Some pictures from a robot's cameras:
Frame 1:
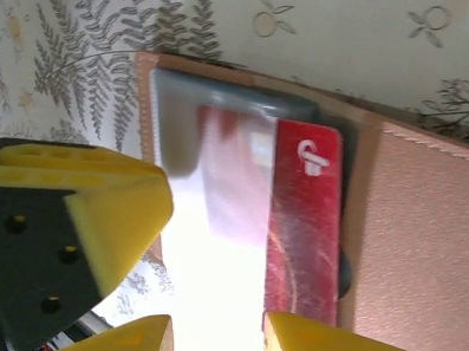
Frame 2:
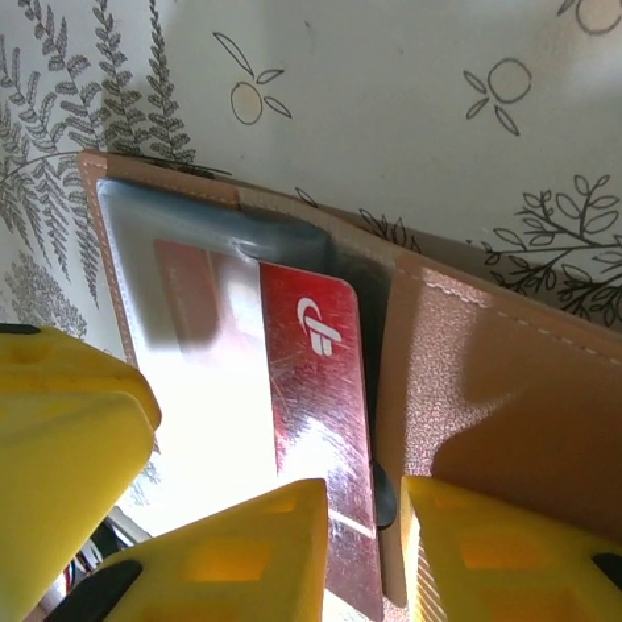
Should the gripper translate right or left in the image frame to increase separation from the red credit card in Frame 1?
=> left
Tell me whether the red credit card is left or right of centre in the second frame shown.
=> left
